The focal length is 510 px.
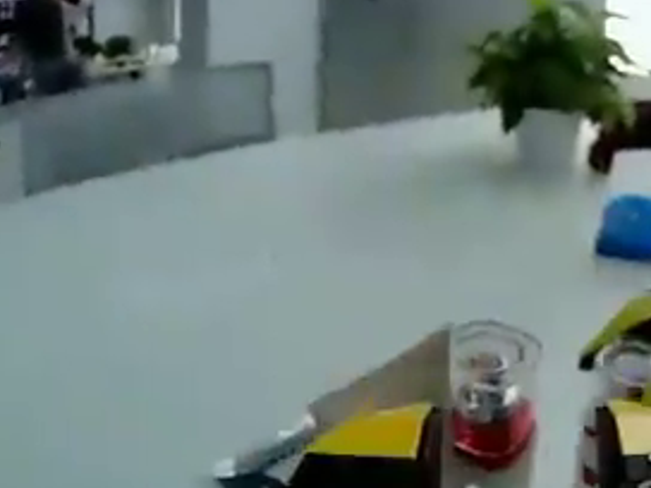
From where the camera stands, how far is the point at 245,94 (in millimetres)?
1968

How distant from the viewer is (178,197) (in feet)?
2.97

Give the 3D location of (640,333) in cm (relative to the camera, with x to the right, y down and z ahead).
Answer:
(13.3, 4.3, 18.8)

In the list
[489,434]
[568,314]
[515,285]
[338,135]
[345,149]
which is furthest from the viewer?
[338,135]

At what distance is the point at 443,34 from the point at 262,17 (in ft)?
3.42

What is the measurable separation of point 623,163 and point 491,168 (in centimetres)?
38.9

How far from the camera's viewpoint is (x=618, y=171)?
0.58 m

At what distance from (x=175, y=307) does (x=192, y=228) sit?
0.23 metres

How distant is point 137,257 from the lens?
680mm

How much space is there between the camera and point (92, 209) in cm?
87.0

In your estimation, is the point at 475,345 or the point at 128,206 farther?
the point at 128,206

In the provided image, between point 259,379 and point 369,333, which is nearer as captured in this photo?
point 259,379

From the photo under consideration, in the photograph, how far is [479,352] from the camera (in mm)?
189

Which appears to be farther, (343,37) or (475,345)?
(343,37)

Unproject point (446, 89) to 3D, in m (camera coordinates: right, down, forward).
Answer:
(0.670, -0.883, 2.753)

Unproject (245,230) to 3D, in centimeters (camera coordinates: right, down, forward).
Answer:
(-12.0, -1.7, 74.6)

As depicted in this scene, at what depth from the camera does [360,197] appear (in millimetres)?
846

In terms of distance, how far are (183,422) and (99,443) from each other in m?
0.08

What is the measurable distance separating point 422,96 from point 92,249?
8.327ft

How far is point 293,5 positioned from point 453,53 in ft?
3.18

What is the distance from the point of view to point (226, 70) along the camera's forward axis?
1913 millimetres

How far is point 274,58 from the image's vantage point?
9.060 ft

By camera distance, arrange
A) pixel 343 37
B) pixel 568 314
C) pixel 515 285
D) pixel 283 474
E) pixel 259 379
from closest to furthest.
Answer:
pixel 283 474 → pixel 259 379 → pixel 568 314 → pixel 515 285 → pixel 343 37
